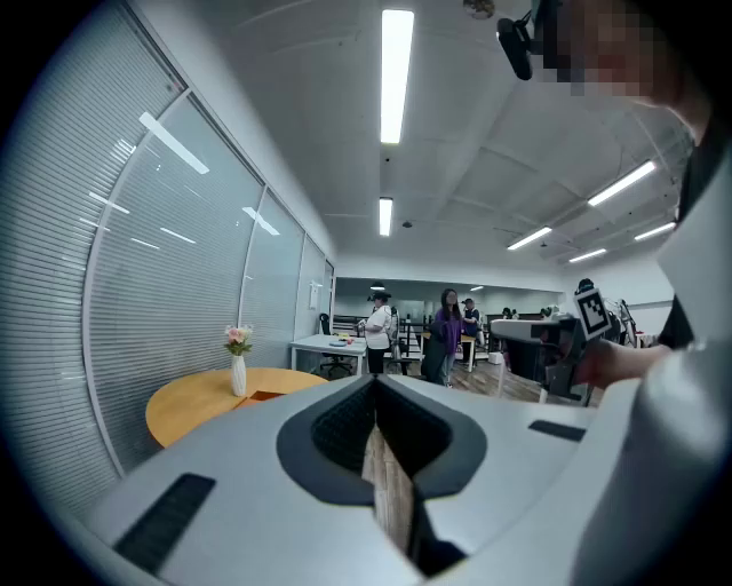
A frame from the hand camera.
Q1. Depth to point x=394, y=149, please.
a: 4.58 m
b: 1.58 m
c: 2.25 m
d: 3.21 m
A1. c

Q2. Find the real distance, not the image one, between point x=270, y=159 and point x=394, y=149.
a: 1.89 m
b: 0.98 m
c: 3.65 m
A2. a

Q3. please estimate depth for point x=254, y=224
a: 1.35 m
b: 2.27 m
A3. a

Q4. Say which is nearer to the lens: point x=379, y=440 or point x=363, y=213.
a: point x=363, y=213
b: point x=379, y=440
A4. b

